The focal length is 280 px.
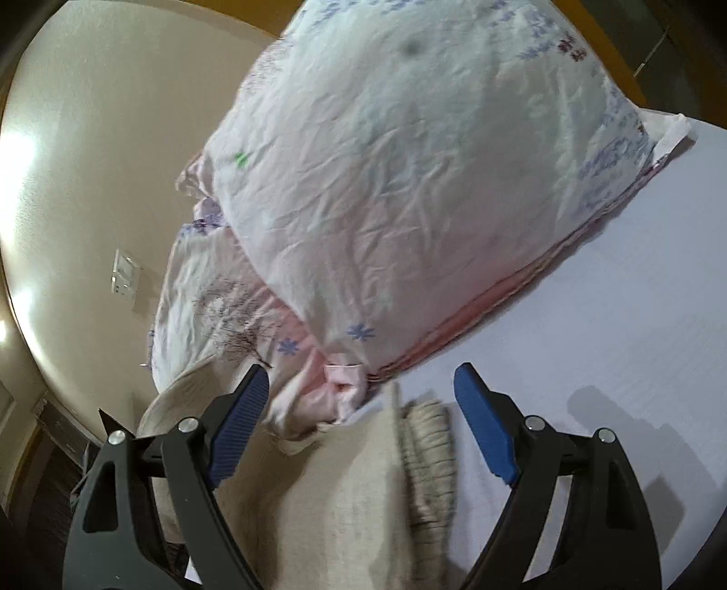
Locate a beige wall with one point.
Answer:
[91, 158]

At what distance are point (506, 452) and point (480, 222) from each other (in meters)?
0.16

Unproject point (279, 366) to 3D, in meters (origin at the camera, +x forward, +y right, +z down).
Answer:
(0.336, -0.105, 0.084)

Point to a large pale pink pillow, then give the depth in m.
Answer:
[422, 181], 0.173 m

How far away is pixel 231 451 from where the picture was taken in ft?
0.23

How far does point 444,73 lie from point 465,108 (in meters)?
0.03

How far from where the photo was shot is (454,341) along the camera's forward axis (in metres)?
0.26

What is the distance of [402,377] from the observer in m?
0.29

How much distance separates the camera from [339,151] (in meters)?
0.17

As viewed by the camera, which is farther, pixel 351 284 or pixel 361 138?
pixel 351 284

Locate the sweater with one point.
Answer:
(346, 490)

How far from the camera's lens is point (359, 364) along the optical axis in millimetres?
296

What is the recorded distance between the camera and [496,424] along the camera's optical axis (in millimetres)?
73

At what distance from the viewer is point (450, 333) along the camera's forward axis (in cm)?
25.5

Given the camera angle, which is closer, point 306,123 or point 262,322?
point 306,123

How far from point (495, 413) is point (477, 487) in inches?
4.51

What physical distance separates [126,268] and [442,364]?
0.66 m

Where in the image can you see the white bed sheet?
(636, 345)

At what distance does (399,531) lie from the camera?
0.415 ft

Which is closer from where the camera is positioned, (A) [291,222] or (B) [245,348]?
(A) [291,222]

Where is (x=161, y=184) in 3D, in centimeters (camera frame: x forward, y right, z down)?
(36.6, -35.4, -20.1)
